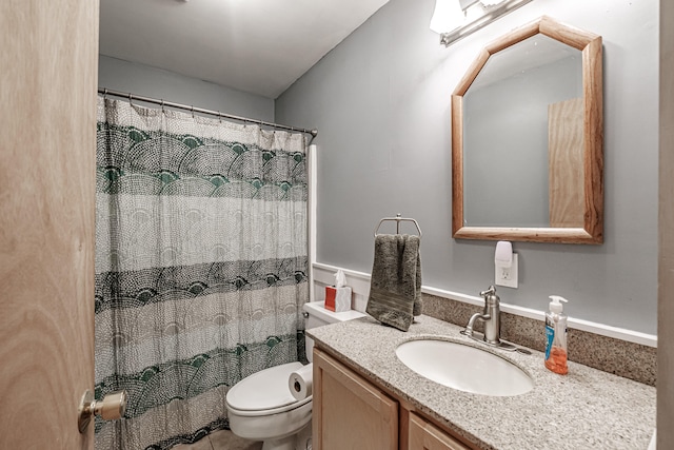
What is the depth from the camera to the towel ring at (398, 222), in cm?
140.6
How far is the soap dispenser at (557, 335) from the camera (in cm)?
84.2
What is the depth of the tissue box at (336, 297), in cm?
165.3
